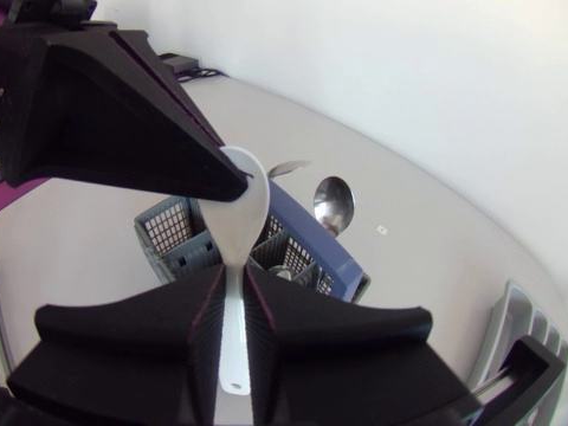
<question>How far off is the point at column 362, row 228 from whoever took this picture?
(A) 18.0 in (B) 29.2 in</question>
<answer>A</answer>
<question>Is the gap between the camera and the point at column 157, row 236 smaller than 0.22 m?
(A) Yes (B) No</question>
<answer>B</answer>
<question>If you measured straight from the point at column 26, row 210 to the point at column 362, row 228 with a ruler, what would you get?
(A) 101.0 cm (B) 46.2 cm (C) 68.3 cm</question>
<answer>C</answer>
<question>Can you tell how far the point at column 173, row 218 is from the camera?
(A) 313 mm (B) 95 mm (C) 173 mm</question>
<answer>A</answer>
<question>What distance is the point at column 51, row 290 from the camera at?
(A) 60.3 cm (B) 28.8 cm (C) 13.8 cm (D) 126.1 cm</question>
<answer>B</answer>
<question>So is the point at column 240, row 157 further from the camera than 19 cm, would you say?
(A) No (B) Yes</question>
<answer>A</answer>
